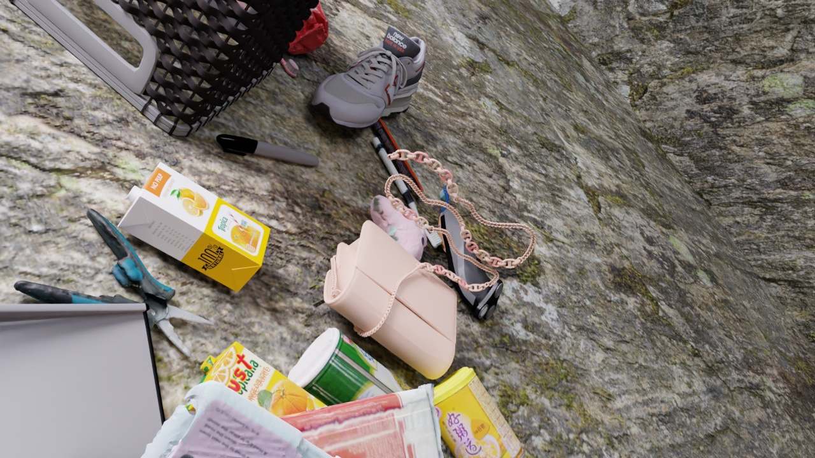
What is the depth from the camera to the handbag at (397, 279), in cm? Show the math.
Edge pixels: (457, 186), (355, 331)
Real size across the view ≈ 18.3 cm
Apparent size = √((457 - 355)² + (331 - 186)²) = 177 px
Focal length ≈ 580 px
Distance = focal length · real size / apparent size = 580 · 18.3 / 177 = 60.0 cm
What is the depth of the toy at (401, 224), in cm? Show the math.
Edge pixels: (371, 202), (423, 248)
Real size across the view ≈ 8.9 cm
Apparent size = √((423 - 371)² + (248 - 202)²) = 69 px
Distance = focal length · real size / apparent size = 580 · 8.9 / 69 = 74.8 cm
